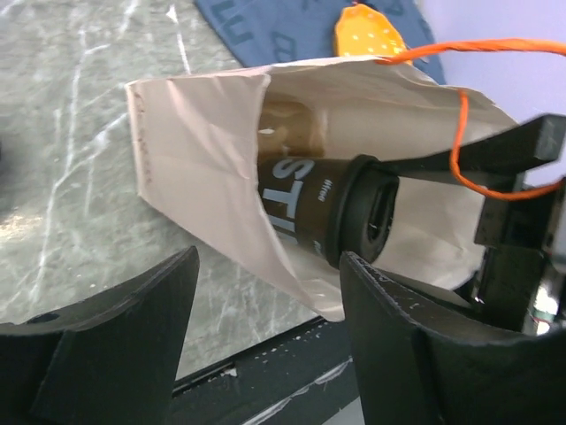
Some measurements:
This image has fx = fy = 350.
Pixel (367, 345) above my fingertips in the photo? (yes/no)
no
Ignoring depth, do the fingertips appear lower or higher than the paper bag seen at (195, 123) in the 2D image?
lower
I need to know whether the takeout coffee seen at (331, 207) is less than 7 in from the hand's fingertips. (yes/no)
yes
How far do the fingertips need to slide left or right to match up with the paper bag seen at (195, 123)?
left by 48 mm
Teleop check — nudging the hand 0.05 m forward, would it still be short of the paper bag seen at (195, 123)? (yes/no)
yes
